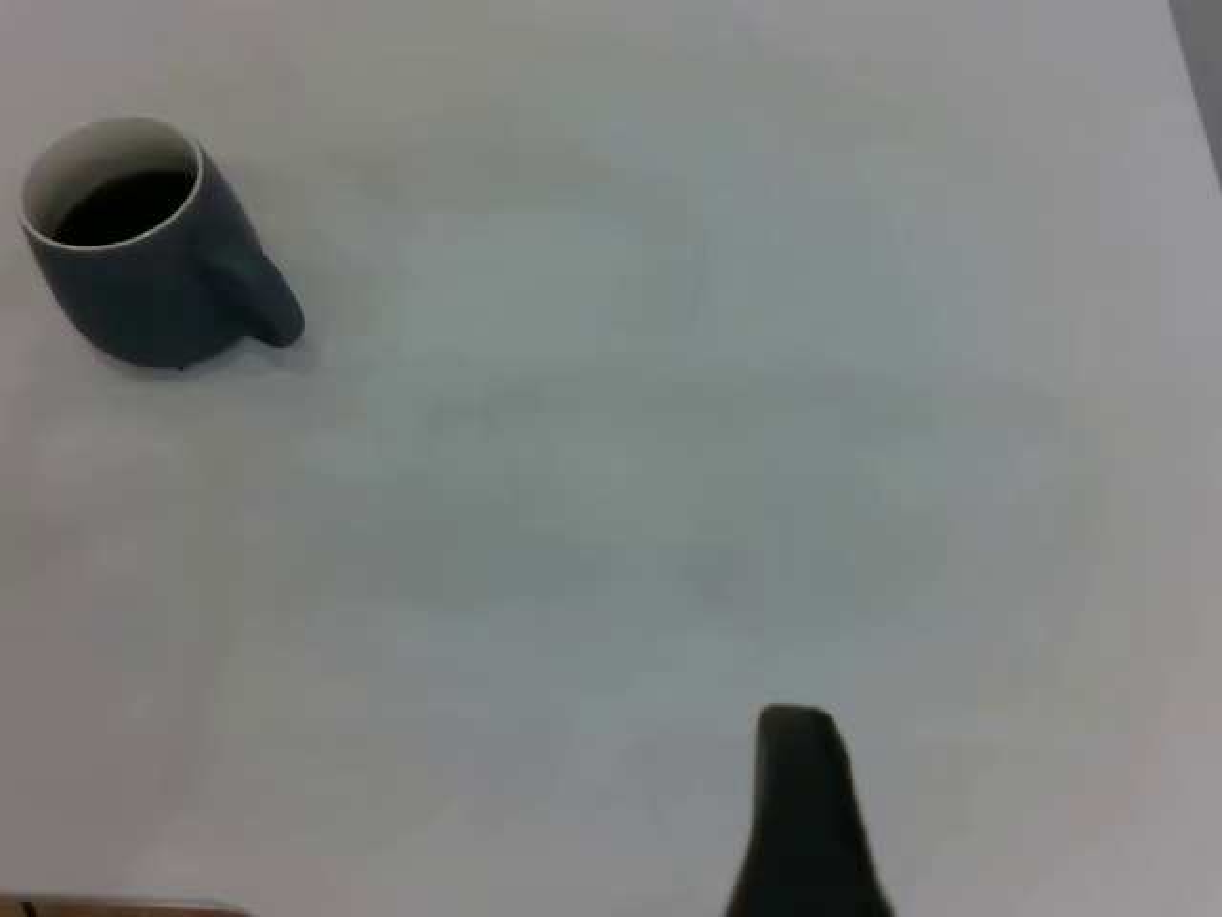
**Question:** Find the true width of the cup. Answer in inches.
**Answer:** Approx. 3.6 in

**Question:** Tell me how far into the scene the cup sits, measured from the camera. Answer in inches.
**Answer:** Approx. 20.1 in

